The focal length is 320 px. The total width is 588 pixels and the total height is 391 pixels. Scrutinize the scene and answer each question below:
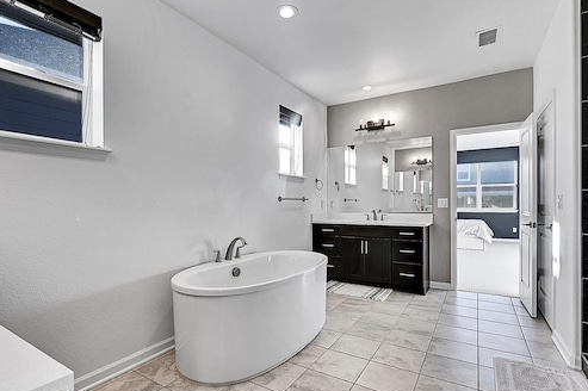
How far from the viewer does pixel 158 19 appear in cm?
241

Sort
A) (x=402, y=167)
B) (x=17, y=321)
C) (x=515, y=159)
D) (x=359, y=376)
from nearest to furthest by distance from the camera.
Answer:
(x=17, y=321) → (x=359, y=376) → (x=402, y=167) → (x=515, y=159)

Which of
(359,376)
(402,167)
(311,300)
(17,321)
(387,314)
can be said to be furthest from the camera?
(402,167)

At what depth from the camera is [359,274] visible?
4.25m

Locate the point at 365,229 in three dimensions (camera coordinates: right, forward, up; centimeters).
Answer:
(92, 423, -45)

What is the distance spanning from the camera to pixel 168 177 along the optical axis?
2441mm

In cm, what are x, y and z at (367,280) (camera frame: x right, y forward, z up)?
(95, 419, -111)

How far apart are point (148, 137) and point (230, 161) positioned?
2.87 feet

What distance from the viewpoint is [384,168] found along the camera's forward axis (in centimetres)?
466

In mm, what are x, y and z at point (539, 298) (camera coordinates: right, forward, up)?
(2339, 3144, -989)

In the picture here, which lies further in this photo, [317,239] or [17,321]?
[317,239]

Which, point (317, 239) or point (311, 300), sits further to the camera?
point (317, 239)

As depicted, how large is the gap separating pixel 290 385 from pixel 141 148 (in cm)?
184

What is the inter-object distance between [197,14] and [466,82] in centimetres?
322

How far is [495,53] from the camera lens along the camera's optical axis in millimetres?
3356

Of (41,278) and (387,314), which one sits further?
(387,314)

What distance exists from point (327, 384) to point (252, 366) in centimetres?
48

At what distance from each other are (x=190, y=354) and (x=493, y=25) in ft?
11.4

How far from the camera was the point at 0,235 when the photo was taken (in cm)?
157

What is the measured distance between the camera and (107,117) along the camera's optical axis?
81.1 inches

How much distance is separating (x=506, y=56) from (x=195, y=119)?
3199 millimetres

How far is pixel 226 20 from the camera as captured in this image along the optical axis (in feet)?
8.87

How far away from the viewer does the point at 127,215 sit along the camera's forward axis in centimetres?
213
